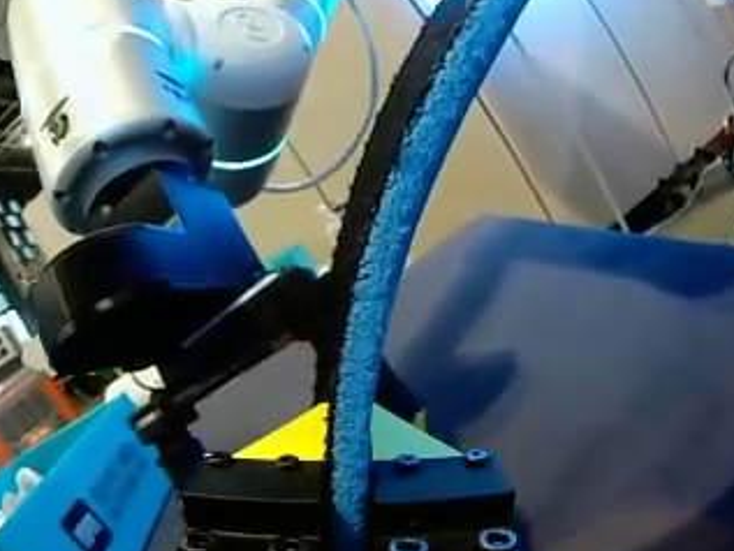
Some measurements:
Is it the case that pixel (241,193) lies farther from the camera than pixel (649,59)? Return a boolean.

false

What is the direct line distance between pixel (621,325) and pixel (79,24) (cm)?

43 centimetres

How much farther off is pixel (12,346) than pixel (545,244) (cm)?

234 centimetres

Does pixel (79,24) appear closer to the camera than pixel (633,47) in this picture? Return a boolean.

true

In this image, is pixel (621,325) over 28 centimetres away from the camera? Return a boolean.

true

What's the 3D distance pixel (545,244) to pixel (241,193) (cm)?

41 centimetres

